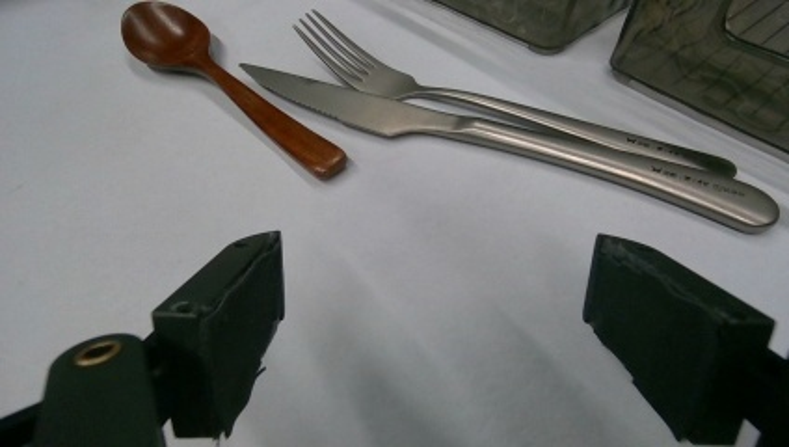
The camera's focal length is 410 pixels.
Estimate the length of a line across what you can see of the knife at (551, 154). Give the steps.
True size ~ 22.2 cm
Endpoints: (250, 75), (778, 215)
Apparent size = sqrt((778 - 250)**2 + (215 - 75)**2) = 546 px
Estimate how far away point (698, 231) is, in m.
0.134
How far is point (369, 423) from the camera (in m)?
0.108
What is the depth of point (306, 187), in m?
0.161
